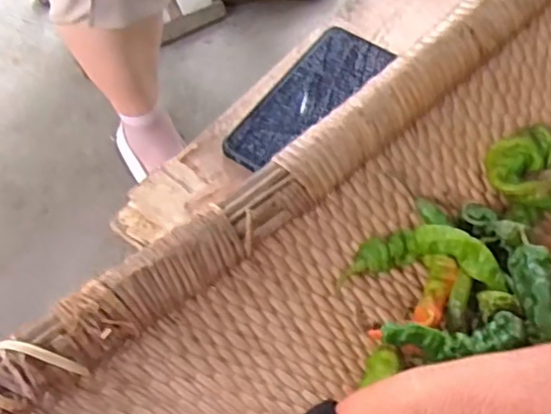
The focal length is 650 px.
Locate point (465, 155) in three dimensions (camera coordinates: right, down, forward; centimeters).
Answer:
(13.9, -3.7, 47.7)

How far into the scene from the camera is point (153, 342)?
1.257 feet

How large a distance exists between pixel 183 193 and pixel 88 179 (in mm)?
600

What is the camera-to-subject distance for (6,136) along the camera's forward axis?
1.054 m

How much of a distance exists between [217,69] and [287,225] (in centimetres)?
79.8

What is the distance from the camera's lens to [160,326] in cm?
38.5

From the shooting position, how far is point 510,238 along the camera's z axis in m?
0.414

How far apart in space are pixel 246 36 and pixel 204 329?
906 millimetres

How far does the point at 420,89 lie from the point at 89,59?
0.501 m

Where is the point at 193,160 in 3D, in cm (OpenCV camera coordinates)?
(-6.4, -3.6, 51.4)

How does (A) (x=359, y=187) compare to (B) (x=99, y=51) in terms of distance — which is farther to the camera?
(B) (x=99, y=51)

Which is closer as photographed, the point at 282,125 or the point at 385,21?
the point at 282,125

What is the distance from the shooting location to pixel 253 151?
0.521 metres

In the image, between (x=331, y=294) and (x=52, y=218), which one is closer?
(x=331, y=294)

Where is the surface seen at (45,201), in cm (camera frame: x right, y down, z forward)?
(-35.2, -0.8, 100.5)

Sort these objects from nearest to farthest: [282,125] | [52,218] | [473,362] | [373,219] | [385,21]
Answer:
[473,362] < [373,219] < [282,125] < [385,21] < [52,218]

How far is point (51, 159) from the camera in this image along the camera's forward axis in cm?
105.9

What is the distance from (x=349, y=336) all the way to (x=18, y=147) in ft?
2.619

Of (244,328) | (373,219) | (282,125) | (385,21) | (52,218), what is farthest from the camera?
(52,218)

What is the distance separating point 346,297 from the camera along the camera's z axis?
1.423 feet

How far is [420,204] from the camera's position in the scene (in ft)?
1.490

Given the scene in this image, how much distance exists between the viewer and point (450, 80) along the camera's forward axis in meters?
0.449

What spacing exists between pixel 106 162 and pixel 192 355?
0.724 m
